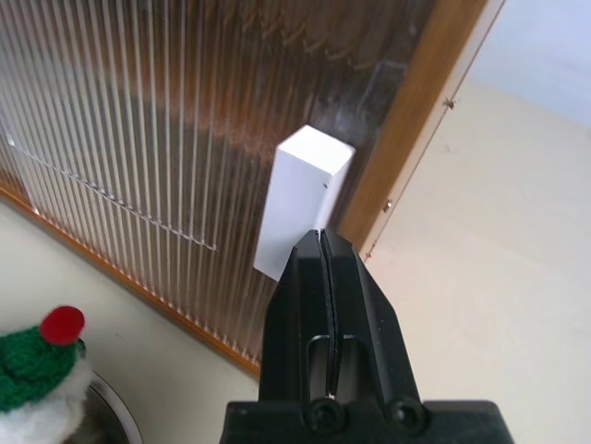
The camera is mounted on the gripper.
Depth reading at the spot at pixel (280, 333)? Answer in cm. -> ~7 centimeters
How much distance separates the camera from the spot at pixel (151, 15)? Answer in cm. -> ~12 centimeters
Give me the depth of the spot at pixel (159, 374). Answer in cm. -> ~20 centimeters
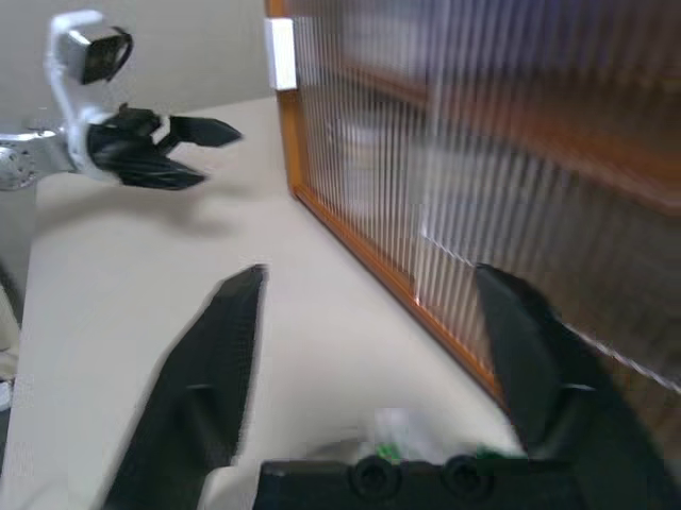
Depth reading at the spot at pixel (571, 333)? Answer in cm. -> ~8 centimeters
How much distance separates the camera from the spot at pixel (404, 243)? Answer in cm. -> ~31 centimeters
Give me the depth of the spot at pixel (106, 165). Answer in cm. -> ~36 centimeters
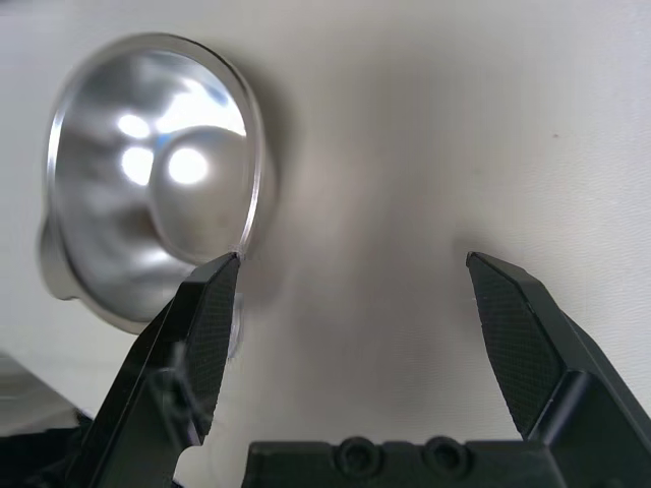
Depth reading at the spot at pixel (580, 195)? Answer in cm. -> ~12 centimeters
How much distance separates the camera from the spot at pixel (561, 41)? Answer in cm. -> ~12 centimeters
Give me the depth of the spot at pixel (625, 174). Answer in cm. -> ~12 centimeters
